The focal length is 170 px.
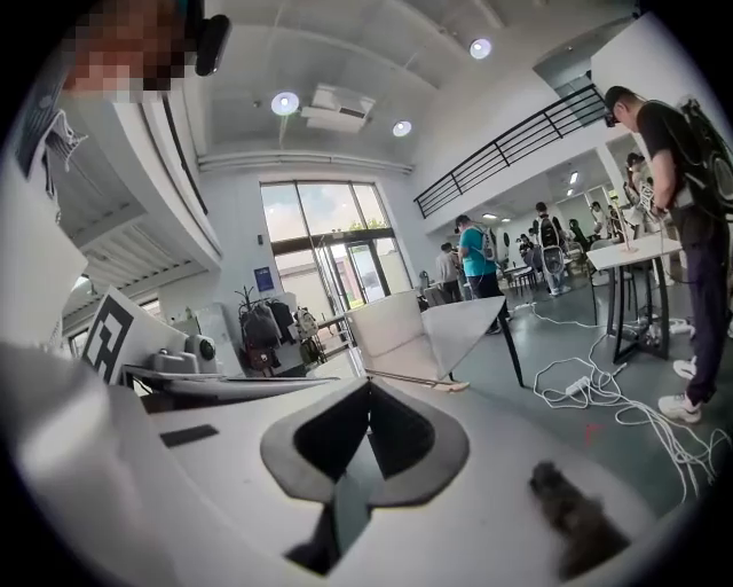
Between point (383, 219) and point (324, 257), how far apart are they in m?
2.382

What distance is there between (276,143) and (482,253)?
16.672 feet

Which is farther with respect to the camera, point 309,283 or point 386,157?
point 386,157

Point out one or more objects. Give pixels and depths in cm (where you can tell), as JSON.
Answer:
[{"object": "hanger", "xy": [419, 381]}, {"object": "container", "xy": [389, 327], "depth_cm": 79.1}]

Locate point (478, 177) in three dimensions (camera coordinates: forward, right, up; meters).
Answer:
(3.657, 2.830, 3.121)

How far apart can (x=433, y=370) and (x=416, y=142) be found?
6866 mm

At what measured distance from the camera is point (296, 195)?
3772 millimetres

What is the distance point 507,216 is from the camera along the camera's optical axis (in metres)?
5.367

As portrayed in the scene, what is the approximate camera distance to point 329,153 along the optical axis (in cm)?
362.0

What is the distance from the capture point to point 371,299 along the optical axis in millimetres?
4306

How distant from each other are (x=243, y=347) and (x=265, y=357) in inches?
27.30

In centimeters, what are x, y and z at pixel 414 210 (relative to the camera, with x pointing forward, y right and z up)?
(536.7, 141.5, 280.7)

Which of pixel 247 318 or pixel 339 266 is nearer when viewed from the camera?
pixel 247 318

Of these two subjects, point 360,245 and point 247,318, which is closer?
point 247,318

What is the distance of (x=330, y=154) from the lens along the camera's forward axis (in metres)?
3.631

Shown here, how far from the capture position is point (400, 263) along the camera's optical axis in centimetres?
496.1

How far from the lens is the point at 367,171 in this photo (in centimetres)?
474.8

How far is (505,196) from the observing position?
11.633 feet
